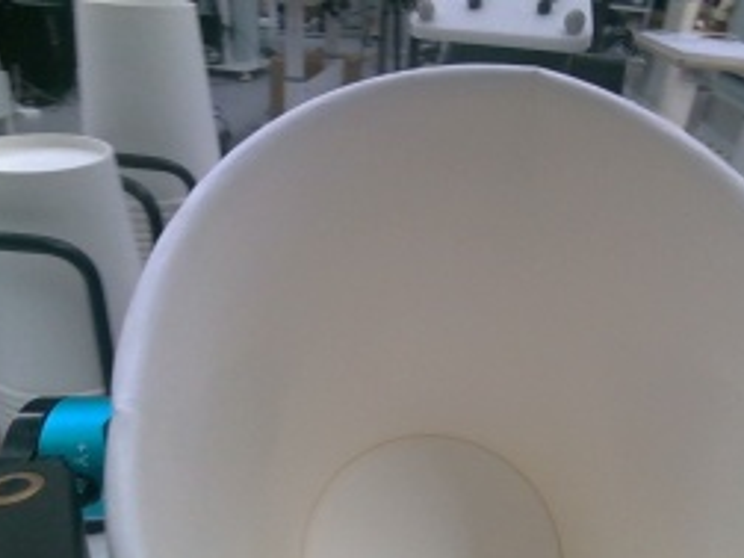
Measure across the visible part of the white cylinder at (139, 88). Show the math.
Actual size: about 5.8 cm
Opposite edges: (83, 91), (207, 85)
Size in the image = sqrt((207 - 83)^2 + (91 - 85)^2) = 124 px
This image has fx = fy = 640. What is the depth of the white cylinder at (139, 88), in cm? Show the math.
Distance = focal length * actual size / size in the image = 640 * 5.8 / 124 = 29.9 cm
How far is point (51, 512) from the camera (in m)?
0.065
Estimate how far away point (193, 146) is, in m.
0.321
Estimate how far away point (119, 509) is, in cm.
6.7
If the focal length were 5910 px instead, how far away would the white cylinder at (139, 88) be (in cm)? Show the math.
Distance = focal length * actual size / size in the image = 5910 * 5.8 / 124 = 276.4 cm
